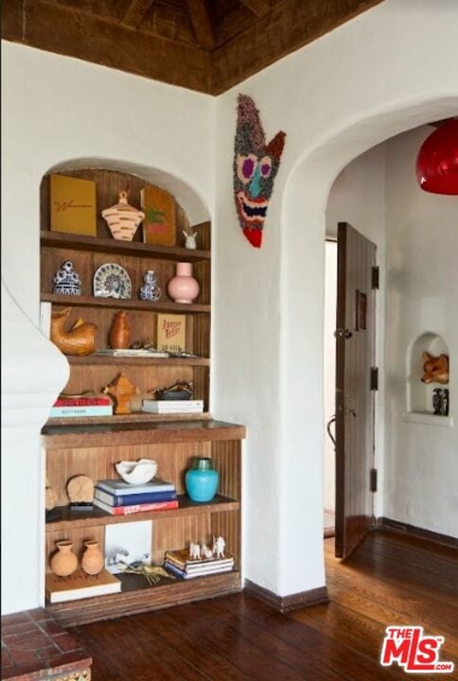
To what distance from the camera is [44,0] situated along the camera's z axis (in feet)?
9.32

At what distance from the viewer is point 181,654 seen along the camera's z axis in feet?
8.33

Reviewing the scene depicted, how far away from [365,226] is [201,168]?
5.16ft

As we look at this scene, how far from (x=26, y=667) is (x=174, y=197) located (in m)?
2.59

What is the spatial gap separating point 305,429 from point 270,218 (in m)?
1.02

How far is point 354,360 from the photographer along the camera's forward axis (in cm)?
400

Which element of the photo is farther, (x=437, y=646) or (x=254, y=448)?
(x=254, y=448)

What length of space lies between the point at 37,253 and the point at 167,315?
0.95 m

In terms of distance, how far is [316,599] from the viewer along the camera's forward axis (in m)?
3.10

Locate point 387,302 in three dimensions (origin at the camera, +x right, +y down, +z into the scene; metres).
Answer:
(1.12, -0.27, 4.64)

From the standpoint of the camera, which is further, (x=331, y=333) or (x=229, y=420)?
(x=331, y=333)

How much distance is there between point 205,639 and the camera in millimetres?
2662

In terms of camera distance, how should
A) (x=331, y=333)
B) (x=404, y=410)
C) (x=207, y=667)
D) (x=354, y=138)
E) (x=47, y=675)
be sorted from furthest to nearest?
(x=331, y=333) → (x=404, y=410) → (x=354, y=138) → (x=207, y=667) → (x=47, y=675)

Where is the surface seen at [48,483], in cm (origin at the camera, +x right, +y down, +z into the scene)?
(-84, 67, 305)

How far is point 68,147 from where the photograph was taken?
9.76 ft

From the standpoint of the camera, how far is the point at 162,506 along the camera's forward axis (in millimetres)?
3061

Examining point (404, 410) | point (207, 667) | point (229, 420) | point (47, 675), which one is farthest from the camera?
point (404, 410)

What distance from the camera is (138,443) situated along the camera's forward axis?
295 centimetres

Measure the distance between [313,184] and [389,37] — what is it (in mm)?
761

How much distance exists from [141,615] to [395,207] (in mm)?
3135

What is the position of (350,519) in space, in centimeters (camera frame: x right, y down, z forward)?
(73, 107, 391)

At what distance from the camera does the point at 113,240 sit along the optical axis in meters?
3.16

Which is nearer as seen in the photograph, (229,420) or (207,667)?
(207,667)
